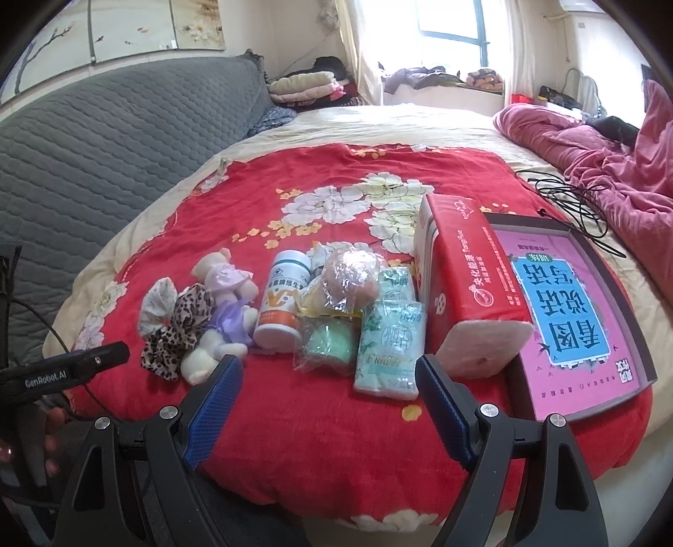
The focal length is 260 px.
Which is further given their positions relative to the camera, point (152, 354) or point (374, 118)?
point (374, 118)

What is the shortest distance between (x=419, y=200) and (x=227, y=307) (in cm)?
36.9

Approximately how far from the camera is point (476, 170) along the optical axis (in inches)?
20.38

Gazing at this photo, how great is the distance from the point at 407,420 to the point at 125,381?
1.041ft

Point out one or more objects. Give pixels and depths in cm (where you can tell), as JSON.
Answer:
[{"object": "tissue pack", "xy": [389, 349], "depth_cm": 19.6}, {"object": "grey quilted padded headboard", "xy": [105, 126]}, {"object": "crumpled pink duvet", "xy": [610, 168]}, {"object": "cream quilt", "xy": [378, 113], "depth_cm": 120.4}]

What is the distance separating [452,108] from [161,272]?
10.218 ft

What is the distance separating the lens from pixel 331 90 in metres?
1.494

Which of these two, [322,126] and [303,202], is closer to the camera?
[303,202]

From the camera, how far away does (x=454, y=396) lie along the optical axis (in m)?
0.082

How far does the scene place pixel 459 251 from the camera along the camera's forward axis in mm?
197

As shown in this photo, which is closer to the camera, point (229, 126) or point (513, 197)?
point (513, 197)

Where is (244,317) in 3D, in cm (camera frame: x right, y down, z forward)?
(-8.6, 2.9, 24.6)

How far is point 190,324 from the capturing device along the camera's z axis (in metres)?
0.219

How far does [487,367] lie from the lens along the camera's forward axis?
0.188m

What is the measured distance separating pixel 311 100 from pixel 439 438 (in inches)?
81.05

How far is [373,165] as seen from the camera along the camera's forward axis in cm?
55.7

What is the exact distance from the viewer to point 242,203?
1.691 ft

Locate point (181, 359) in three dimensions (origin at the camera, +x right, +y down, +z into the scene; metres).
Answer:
(-0.147, 0.070, 0.219)
